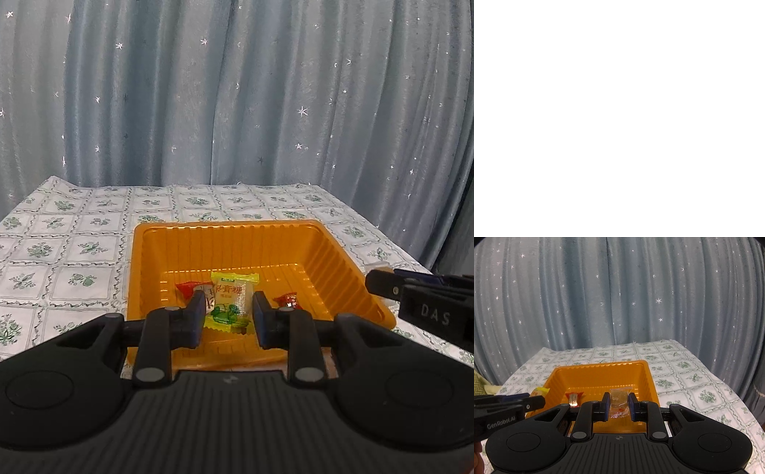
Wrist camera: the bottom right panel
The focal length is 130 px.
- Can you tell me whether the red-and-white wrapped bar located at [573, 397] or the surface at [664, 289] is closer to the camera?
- Measured from the camera, the closer of the red-and-white wrapped bar located at [573, 397] and the surface at [664, 289] is the red-and-white wrapped bar located at [573, 397].
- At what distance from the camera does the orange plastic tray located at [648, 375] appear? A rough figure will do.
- Looking through the camera, the orange plastic tray located at [648, 375] is about 316 millimetres away.
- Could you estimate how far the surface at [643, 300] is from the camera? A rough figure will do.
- The distance from the camera to the surface at [643, 300] is 672 millimetres.
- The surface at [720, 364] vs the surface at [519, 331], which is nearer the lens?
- Of the surface at [720, 364] and the surface at [519, 331], the one in front from the camera's view is the surface at [519, 331].
